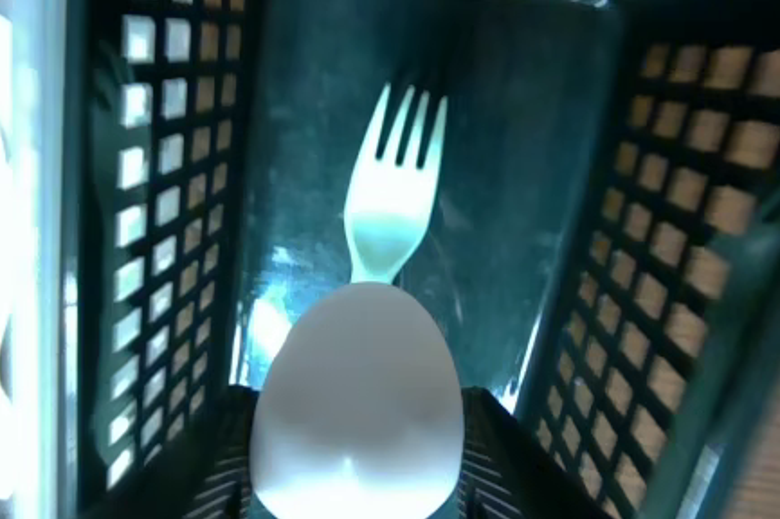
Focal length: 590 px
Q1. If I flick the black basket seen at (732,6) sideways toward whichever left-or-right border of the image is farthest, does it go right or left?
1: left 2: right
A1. 1: left

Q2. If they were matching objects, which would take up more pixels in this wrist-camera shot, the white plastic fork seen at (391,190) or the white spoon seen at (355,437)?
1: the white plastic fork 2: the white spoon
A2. 2: the white spoon

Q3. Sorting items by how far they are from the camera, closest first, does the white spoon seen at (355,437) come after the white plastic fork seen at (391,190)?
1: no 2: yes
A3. 1: no

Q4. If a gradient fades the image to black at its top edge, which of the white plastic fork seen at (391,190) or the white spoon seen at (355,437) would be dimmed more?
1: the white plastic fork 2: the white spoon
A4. 1: the white plastic fork

